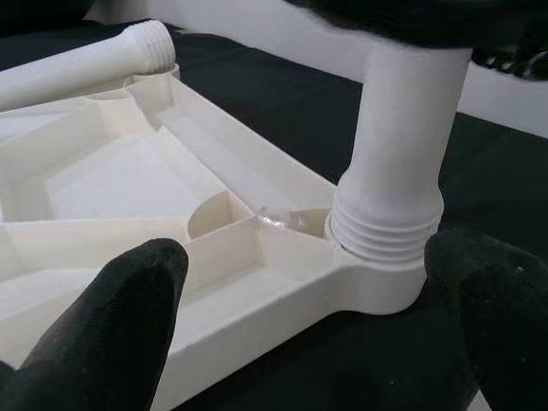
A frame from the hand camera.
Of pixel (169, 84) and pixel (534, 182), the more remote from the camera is pixel (169, 84).
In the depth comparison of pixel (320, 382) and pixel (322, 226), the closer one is pixel (320, 382).
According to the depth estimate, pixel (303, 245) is 181mm from the camera.
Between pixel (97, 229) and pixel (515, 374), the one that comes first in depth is pixel (515, 374).
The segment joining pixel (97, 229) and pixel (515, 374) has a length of 190mm.
